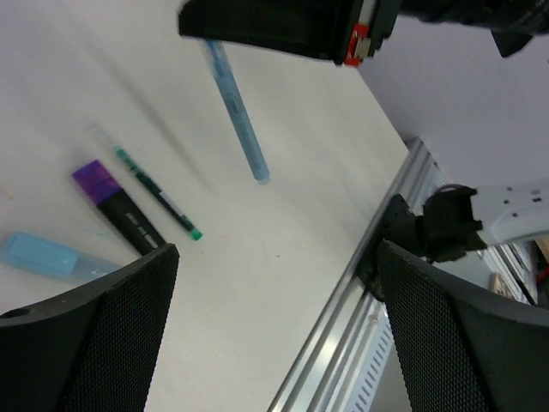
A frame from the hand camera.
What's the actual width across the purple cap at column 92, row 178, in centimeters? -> 3.2 centimeters
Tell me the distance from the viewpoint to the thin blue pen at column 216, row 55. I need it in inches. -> 7.3 inches
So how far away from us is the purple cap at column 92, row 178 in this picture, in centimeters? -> 28.0 centimeters
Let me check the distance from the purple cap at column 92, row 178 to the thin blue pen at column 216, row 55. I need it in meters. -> 0.166 meters
